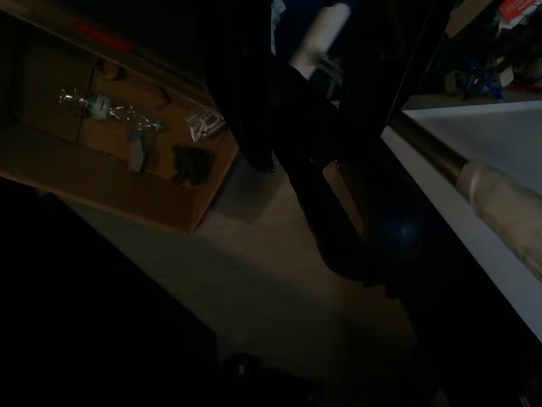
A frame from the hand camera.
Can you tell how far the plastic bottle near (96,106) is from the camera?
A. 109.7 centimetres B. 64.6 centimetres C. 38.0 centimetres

B.

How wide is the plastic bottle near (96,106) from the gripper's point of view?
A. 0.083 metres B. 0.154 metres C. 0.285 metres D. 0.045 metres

D.

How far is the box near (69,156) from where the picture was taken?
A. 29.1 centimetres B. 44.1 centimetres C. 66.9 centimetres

C.

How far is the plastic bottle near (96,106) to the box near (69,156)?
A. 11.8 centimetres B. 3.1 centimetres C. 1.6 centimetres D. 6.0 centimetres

A.

